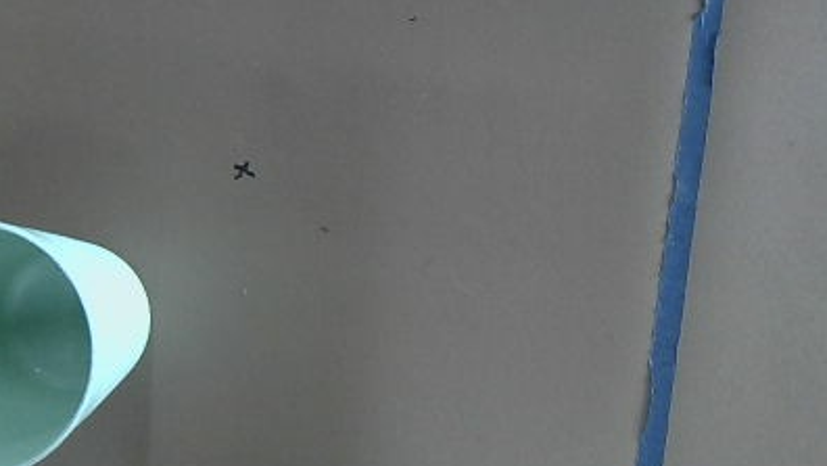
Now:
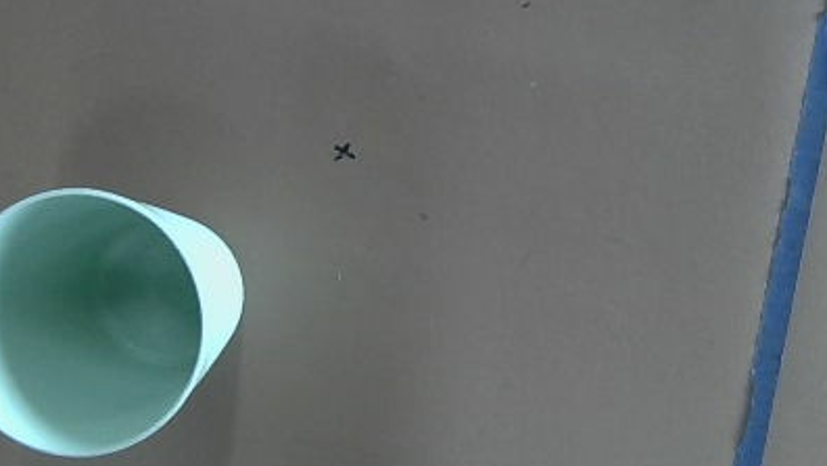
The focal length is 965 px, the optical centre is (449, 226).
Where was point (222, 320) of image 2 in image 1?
[123, 341]
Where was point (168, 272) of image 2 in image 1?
[71, 298]
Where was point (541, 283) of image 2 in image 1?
[442, 287]
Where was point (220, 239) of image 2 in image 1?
[122, 261]
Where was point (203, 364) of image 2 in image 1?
[100, 385]
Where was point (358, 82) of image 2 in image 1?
[253, 101]
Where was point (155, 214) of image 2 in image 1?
[45, 240]
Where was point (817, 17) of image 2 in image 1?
[693, 18]
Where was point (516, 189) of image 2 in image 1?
[413, 197]
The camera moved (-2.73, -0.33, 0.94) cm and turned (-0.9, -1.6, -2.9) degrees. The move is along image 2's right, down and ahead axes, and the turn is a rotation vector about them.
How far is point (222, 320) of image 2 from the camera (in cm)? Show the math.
Match in image 1: (123, 341)
Lens distortion: small
With the camera's turn undone = (123, 341) rotated by (0.9, 1.6, 2.9) degrees = (148, 309)
Parallax in x = 148 - 222 = -74 px
Pixels from centre = 148 - 449 = -301 px
Depth = (focal length × move right - pixels from centre × move ahead) / parallax = (965 × (-2.73) - (-301) × 0.94) / (-74) = (-2634.45 - (-282.94)) / (-74) = -2351.51 / (-74) = 31.8 cm
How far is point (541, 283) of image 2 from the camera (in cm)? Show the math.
Match in image 1: (442, 287)
Lens distortion: small
With the camera's turn undone = (442, 287) rotated by (0.9, 1.6, 2.9) degrees = (466, 272)
Parallax in x = 466 - 541 = -75 px
Pixels from centre = 466 - 449 = 17 px
Depth = (focal length × move right - pixels from centre × move ahead) / parallax = (965 × (-2.73) - 17 × 0.94) / (-75) = (-2634.45 - 15.98) / (-75) = -2650.43 / (-75) = 35.3 cm
